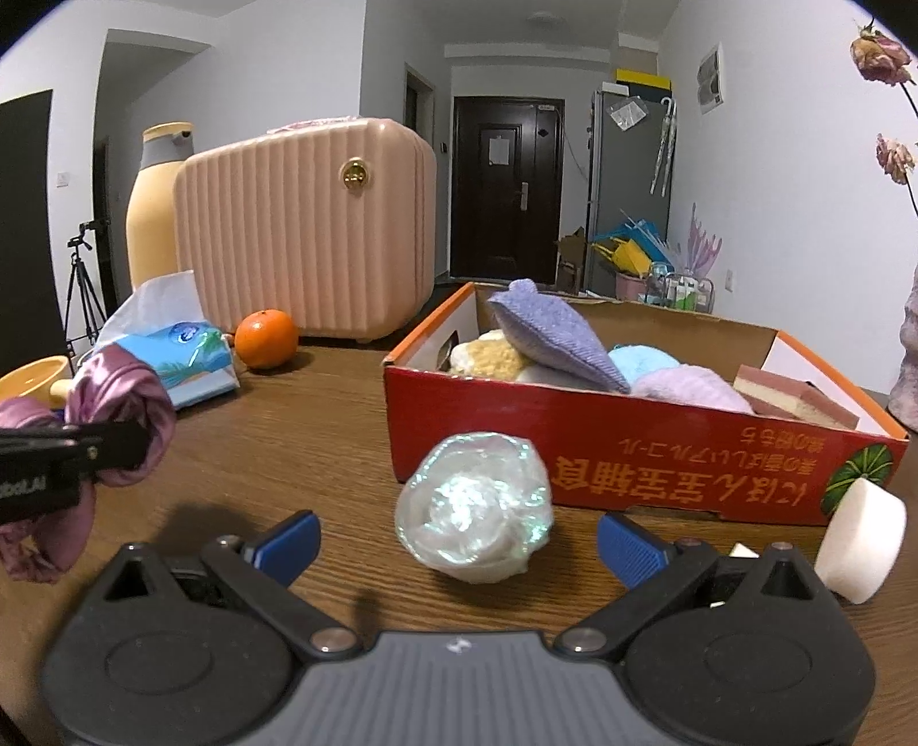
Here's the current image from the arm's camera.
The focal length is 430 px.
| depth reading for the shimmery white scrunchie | 0.15 m |
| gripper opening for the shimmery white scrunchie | 0.06 m |
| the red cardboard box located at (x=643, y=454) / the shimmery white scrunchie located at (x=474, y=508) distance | 0.10 m |
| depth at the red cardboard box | 0.20 m |
